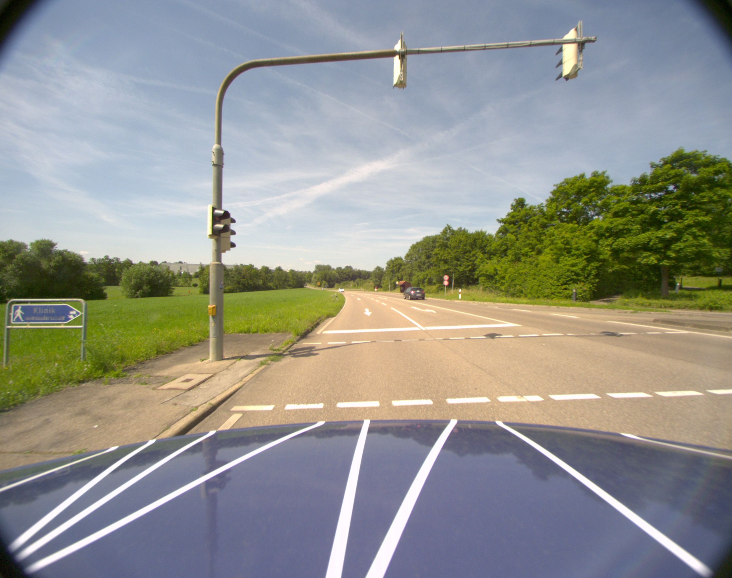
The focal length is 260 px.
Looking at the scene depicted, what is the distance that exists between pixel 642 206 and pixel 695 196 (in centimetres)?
315

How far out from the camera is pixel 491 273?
32.5 metres

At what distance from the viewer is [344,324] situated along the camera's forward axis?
11.8 metres

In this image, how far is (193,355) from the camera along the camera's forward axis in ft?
20.3

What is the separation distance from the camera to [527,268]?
26073mm

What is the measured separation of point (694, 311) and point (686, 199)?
6.70 meters

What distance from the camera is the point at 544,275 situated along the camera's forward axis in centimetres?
2400

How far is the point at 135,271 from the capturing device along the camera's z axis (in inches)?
3104

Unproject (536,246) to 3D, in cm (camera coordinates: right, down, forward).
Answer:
(1839, -494, 2794)

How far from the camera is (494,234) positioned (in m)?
42.9

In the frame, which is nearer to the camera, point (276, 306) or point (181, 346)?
point (181, 346)

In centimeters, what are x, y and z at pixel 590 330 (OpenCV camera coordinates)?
(755, 130, 871)

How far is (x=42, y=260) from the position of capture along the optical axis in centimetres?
5358

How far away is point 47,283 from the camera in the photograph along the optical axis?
55.8 m

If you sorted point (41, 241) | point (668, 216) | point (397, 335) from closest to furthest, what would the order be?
point (397, 335), point (668, 216), point (41, 241)

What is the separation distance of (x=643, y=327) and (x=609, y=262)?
19.2 meters

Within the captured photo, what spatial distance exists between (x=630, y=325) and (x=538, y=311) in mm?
5573

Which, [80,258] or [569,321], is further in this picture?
[80,258]

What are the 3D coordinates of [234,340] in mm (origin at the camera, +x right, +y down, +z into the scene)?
(-4024, 1481, 7779)

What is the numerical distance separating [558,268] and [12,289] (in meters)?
88.0

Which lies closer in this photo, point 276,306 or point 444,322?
point 444,322

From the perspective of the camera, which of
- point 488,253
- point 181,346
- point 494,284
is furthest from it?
point 488,253

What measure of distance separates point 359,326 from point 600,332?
27.4ft
